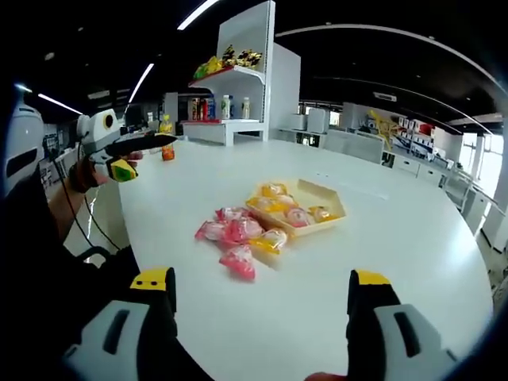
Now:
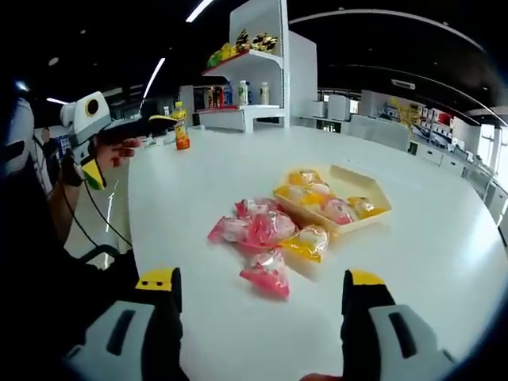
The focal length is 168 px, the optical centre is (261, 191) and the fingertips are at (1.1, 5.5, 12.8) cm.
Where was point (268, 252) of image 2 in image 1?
[240, 246]
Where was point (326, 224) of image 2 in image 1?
[285, 227]
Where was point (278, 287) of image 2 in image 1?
[246, 272]
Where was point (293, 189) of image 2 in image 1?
[261, 200]
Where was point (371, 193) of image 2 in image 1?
[332, 202]
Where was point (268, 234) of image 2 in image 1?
[240, 234]
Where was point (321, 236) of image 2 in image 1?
[280, 236]
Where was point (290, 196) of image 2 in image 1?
[258, 206]
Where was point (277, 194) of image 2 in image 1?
[248, 204]
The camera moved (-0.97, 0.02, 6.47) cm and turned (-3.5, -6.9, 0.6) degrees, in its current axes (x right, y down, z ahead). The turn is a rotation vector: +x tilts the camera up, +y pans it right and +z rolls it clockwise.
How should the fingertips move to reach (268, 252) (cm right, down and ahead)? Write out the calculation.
Same point in image 1: (240, 246)
Lens distortion: small
With the camera's turn undone = (240, 246) rotated by (3.5, 6.9, -0.6) degrees = (261, 235)
Disparity in y = 235 - 252 = -17 px
Pixels from centre = 235 - 191 = 44 px
Depth = (focal length * move down - pixels from centre * move ahead) / disparity = (168 * 0.02 - 44 * 6.47) / (-17) = (3.36 - 284.68) / (-17) = -281.32 / (-17) = 16.5 cm
Right of the camera ~ 0.8 cm
Down from the camera ~ 6.4 cm
Offset = (right, down, depth) - fingertips = (0.8, 6.4, 16.5) - (1.1, 5.5, 12.8) = (-0.3, 0.9, 3.7) cm
Between the fingers? no
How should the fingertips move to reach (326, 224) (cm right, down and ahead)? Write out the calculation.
Same point in image 1: (285, 227)
Lens distortion: too large to triangulate
Estimated depth ~ 19.3 cm
Right of the camera ~ 8.0 cm
Down from the camera ~ 4.1 cm
Offset = (right, down, depth) - fingertips = (8.0, 4.1, 19.3) - (1.1, 5.5, 12.8) = (6.9, -1.4, 6.5) cm
Between the fingers? no
